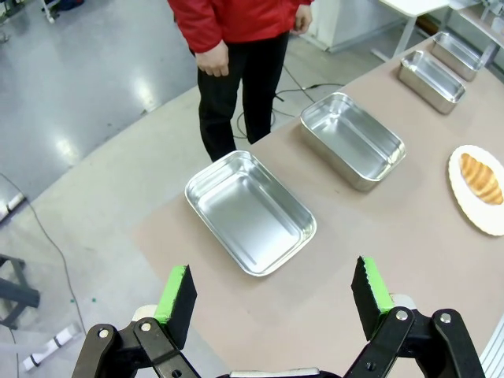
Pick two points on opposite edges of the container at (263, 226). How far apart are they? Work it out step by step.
Physical size ~ 13.0 cm
Opposite edges: (217, 237), (281, 185)
Apparent size = sqrt((281 - 217)**2 + (237 - 185)**2) = 82 px
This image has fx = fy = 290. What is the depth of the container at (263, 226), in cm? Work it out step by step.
Depth = focal length * physical size / apparent size = 290 * 13.0 / 82 = 46.0 cm
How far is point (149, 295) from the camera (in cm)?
122.6
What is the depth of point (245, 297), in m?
0.40
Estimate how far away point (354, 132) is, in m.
0.54
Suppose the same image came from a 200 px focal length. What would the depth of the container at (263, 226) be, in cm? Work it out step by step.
Depth = focal length * physical size / apparent size = 200 * 13.0 / 82 = 31.7 cm
